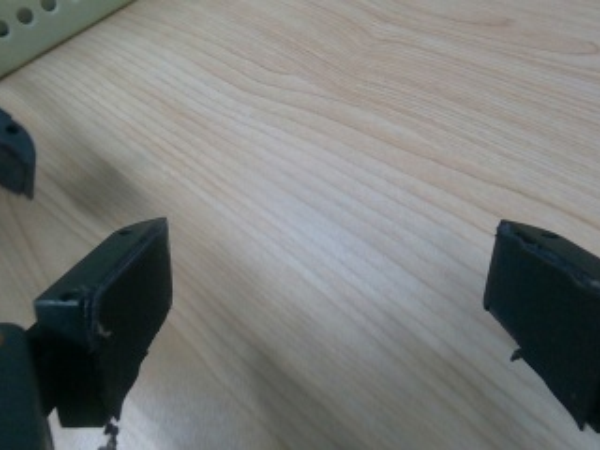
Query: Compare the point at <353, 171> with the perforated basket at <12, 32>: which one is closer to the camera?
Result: The point at <353, 171>, by the look of it.
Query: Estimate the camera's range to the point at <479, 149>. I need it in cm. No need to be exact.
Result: Roughly 16 centimetres.
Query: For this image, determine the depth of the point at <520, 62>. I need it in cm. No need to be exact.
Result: About 19 centimetres.
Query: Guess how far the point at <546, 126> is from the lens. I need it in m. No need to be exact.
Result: About 0.17 metres.
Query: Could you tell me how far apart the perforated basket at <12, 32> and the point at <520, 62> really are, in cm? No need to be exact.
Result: They're about 26 centimetres apart.
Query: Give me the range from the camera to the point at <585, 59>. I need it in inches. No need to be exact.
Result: 7 inches from the camera.
